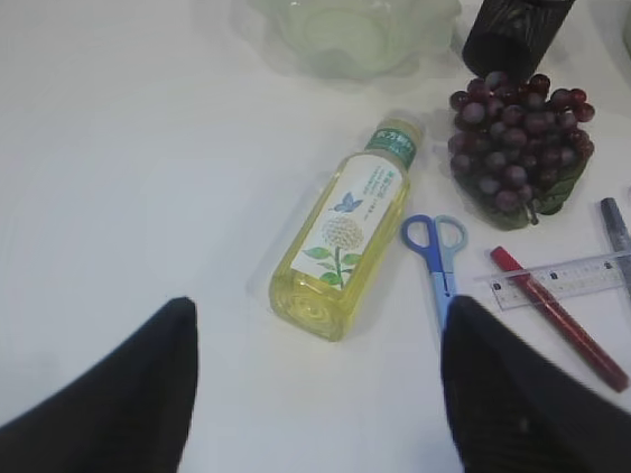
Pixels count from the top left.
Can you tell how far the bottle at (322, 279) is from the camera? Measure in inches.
13.9 in

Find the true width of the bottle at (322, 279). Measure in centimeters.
5.9 cm

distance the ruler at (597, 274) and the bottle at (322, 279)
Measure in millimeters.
238 mm

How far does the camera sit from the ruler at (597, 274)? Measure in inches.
17.4 in

